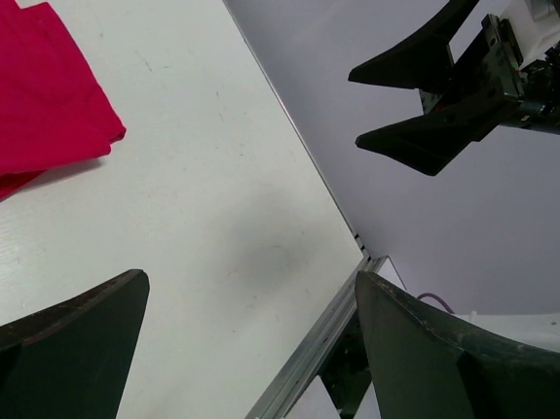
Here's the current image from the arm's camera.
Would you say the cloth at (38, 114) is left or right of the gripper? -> Left.
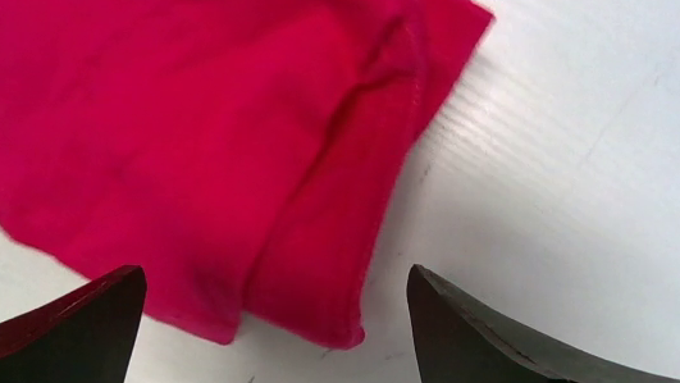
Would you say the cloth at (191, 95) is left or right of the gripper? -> Left.
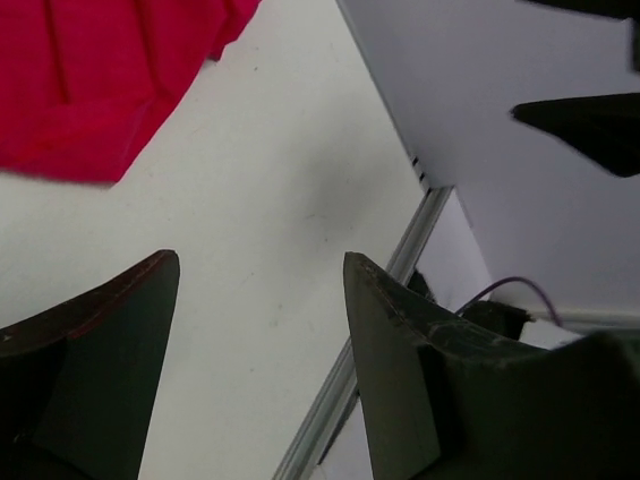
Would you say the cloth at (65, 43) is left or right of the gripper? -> Left.
